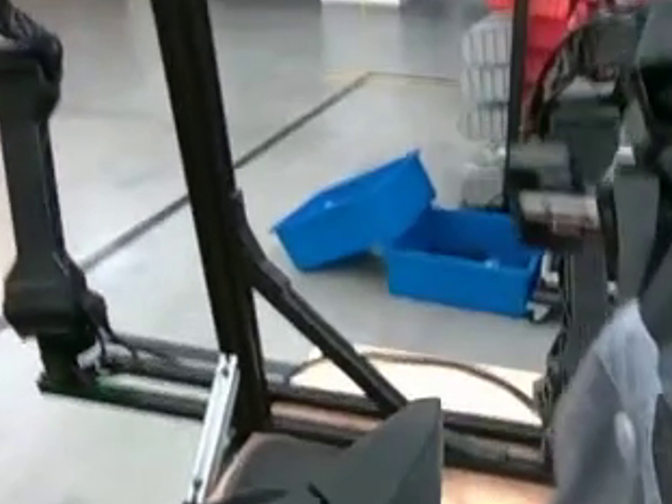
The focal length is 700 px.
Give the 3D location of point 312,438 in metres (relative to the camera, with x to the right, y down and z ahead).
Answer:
(-0.025, 0.213, 0.801)

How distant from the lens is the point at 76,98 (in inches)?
197.05

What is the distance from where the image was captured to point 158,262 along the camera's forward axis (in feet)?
9.884

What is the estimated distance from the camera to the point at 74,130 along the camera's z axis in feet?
14.650

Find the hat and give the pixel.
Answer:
(616, 459)

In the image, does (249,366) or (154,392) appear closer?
(249,366)

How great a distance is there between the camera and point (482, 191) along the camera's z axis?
318.2 centimetres

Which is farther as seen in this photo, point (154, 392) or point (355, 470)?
point (154, 392)

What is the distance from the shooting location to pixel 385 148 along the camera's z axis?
4.043 metres

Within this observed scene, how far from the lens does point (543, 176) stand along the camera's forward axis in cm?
33.5

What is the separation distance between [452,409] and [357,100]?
429.5 centimetres

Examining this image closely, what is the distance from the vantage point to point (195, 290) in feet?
9.167

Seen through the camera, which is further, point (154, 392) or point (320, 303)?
point (320, 303)

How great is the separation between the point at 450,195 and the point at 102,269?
1558mm

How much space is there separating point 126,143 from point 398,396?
3794 millimetres

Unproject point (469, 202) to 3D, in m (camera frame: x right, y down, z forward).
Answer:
(0.628, -0.231, 3.210)

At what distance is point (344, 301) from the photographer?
8.938 feet

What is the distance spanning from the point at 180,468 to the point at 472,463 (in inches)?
56.60
